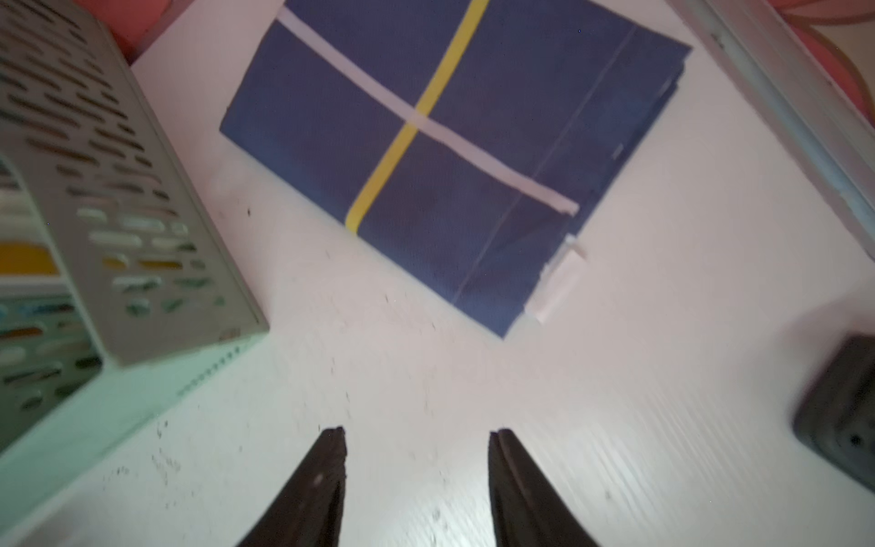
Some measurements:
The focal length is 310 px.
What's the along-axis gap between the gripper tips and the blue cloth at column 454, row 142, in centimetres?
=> Something like 13.1 centimetres.
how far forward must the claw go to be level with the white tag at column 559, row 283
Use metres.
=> Roughly 0.096 metres.
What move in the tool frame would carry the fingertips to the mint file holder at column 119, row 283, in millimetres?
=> You'd move 138 millimetres left, 23 millimetres up and 57 millimetres forward.
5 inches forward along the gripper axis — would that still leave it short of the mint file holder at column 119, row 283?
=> No.
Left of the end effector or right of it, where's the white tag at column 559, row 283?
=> That's right.
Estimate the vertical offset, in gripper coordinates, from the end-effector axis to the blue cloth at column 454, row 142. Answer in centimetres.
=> The gripper's vertical error to the blue cloth at column 454, row 142, expressed in its own frame, is 7.2 centimetres up.
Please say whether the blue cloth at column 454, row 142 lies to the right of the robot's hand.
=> Yes.
